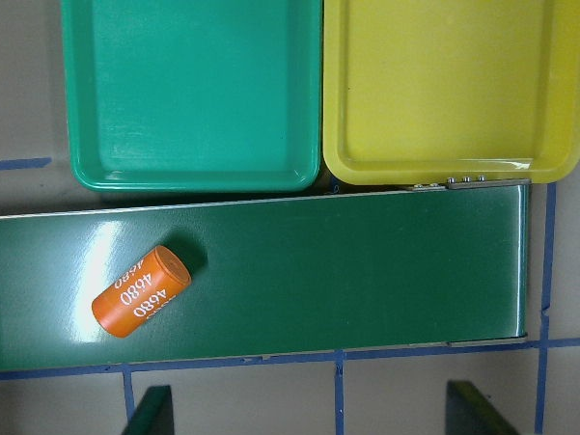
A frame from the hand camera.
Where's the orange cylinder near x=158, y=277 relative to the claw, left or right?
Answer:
left
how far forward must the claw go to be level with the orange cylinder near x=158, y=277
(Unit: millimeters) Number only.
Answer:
238
